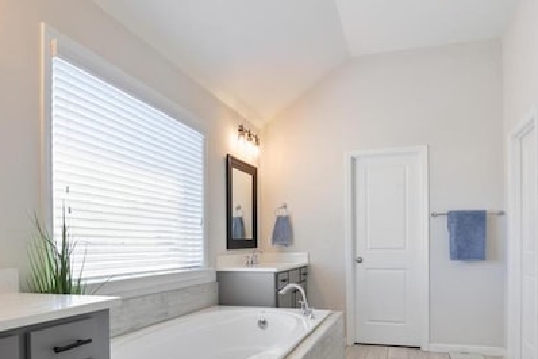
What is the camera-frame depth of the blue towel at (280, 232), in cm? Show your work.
Opposite edges: (282, 214), (282, 246)
Real size parallel to the image plane ≈ 33.3 cm
Size in pixels = 246 - 214 = 32 px
Focal length ≈ 400 px
Distance = focal length · real size / size in pixels = 400 · 33.3 / 32 = 416.2 cm
